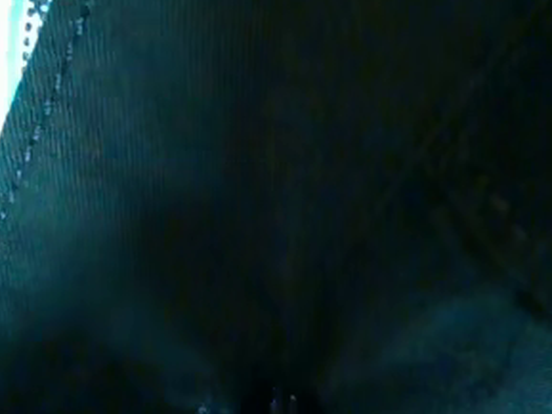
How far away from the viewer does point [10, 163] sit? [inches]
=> 3.4 in.
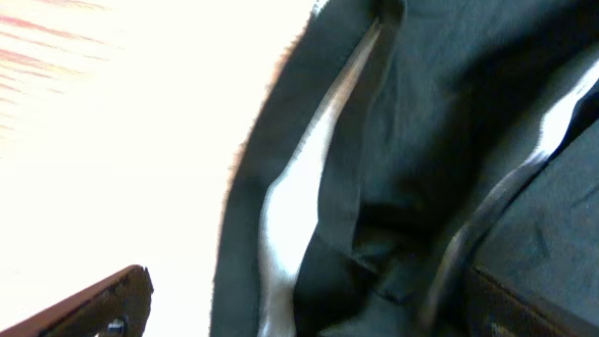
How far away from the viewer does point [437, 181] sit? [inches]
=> 7.5 in.
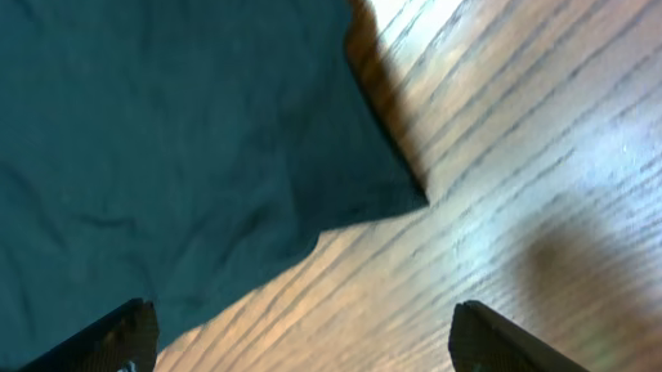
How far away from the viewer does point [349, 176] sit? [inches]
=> 6.8 in.
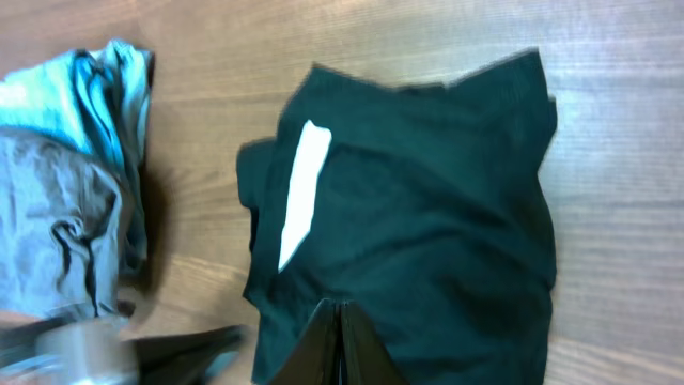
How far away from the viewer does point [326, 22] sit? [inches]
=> 14.4 in.
